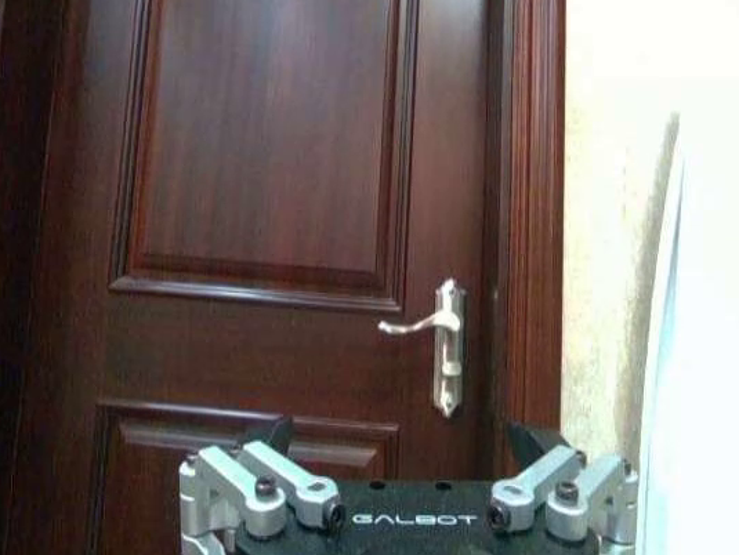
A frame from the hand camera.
### What is the true 3D distance from point (x=10, y=24) to point (x=216, y=304)? Report lengths in centimeters.
39.2 cm

### What's the depth to point (x=253, y=417)? Report lengths in centimeters.
65.3 cm

### Estimate the camera's range to point (x=319, y=213). Report lengths in centimeters.
68.2 cm

### Tell me the distance between the camera and point (x=112, y=17). Report lengths in centimeters.
70.8 cm

### Please give distance of point (x=112, y=17) from point (x=470, y=454). Report lengths in centimeters.
73.8 cm

